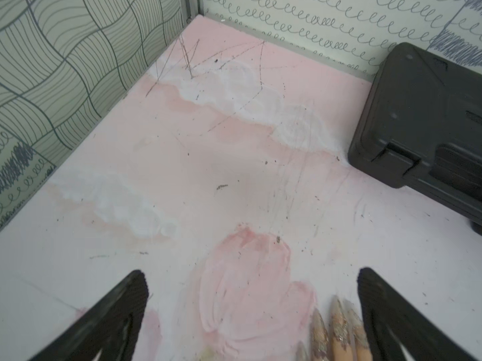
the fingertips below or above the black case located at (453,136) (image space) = below
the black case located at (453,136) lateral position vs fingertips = 22.1 centimetres to the right
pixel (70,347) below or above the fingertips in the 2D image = below
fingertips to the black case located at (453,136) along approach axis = 16.6 centimetres
